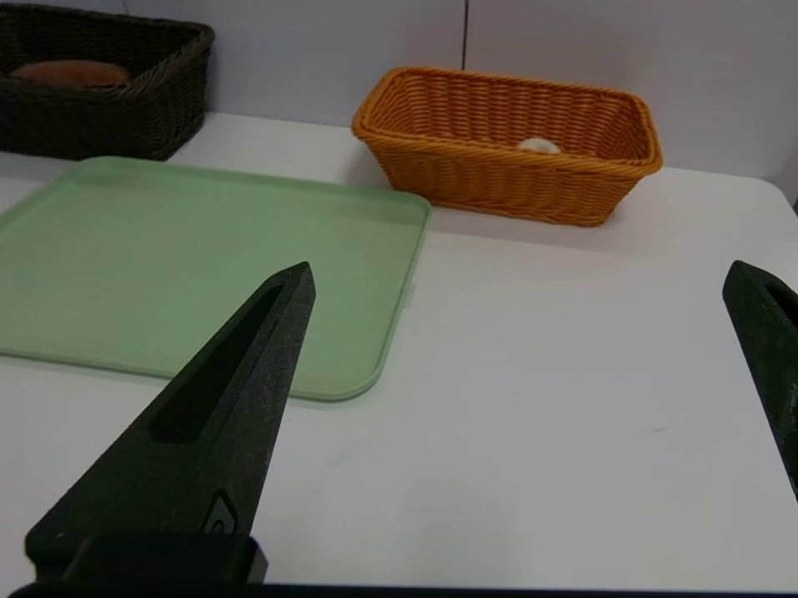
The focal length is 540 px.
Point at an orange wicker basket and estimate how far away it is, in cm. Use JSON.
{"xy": [442, 123], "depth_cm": 64.5}
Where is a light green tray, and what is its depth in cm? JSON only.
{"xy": [102, 279], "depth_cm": 43.6}
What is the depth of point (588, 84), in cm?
62.1
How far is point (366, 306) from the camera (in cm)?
43.6
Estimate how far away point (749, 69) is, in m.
0.591
